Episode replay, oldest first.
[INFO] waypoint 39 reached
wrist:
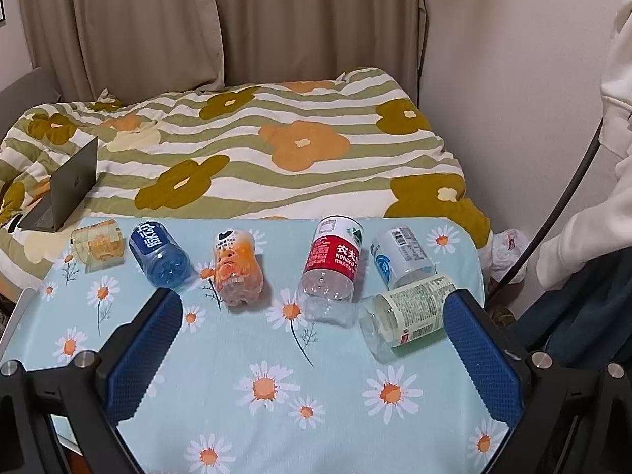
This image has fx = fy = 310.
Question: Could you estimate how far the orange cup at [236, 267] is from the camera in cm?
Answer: Close to 34.7 cm.

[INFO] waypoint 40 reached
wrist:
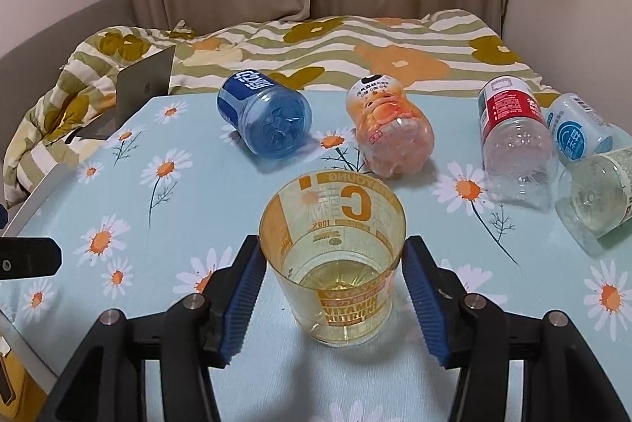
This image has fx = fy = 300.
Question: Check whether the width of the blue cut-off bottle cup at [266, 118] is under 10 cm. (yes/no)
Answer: Yes

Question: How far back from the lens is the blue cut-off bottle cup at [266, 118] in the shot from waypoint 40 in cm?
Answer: It's roughly 24.2 cm from the lens.

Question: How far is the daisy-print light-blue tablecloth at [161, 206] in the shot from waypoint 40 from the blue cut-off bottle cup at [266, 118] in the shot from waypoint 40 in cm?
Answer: roughly 12.5 cm

